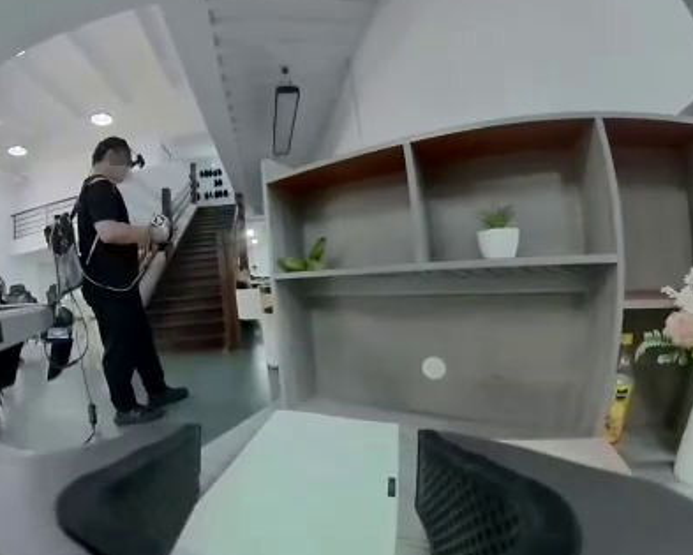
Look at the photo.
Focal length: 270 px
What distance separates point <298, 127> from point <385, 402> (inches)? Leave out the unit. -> 132.4
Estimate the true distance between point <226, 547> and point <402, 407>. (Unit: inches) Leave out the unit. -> 18.7
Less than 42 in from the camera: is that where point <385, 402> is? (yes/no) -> yes
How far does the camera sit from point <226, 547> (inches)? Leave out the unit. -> 8.3
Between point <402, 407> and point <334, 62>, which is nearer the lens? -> point <402, 407>
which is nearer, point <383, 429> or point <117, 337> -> point <383, 429>
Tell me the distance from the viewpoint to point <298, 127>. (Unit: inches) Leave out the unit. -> 121.5
